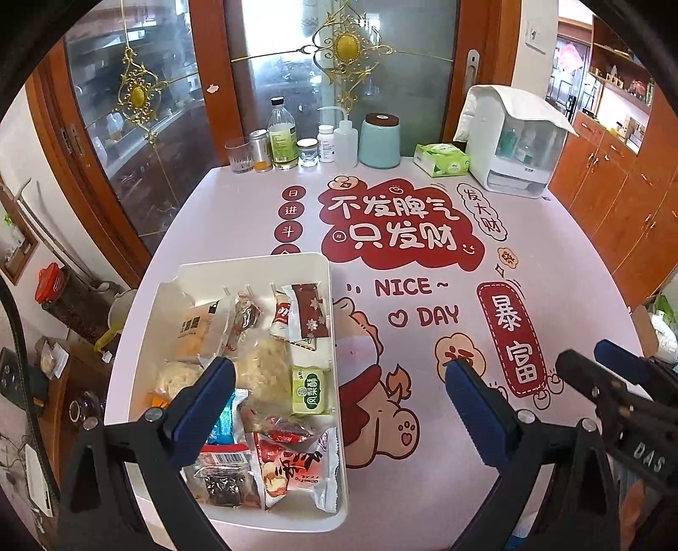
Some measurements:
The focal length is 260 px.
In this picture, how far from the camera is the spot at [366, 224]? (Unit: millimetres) It's roughly 502 mm from the lens.
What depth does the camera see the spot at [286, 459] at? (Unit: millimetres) About 208 mm from the camera.
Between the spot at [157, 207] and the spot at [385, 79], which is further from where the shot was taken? That would be the spot at [157, 207].
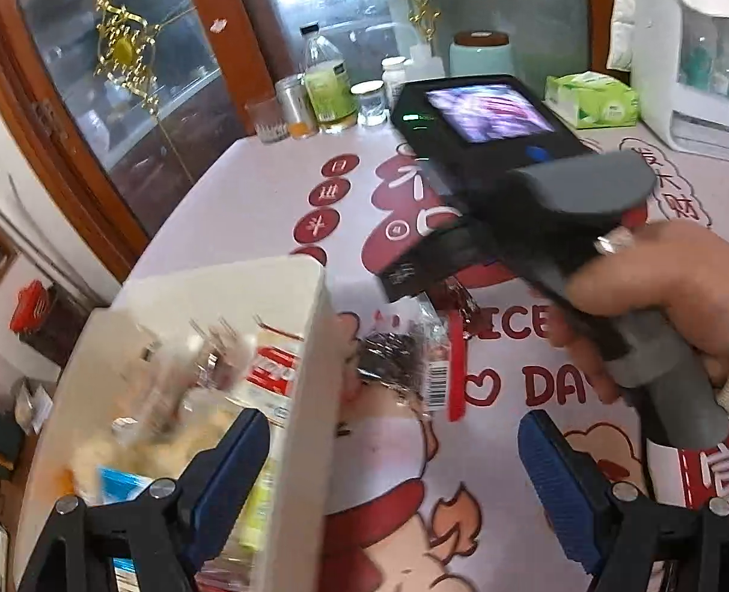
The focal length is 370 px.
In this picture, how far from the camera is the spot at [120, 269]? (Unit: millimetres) It's roughly 1121 mm from the lens.
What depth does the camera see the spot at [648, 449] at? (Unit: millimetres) About 182 mm from the camera.
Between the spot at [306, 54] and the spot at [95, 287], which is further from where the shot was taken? That would be the spot at [95, 287].
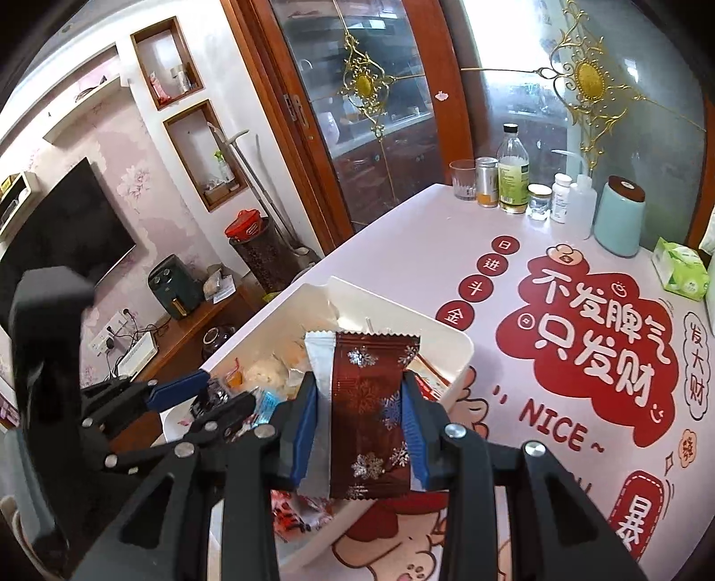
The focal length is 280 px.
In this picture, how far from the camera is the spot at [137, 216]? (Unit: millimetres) It's roughly 1085 mm from the lens.
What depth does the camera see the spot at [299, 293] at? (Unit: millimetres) About 375 mm from the camera.
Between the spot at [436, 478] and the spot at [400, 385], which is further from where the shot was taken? That would be the spot at [400, 385].
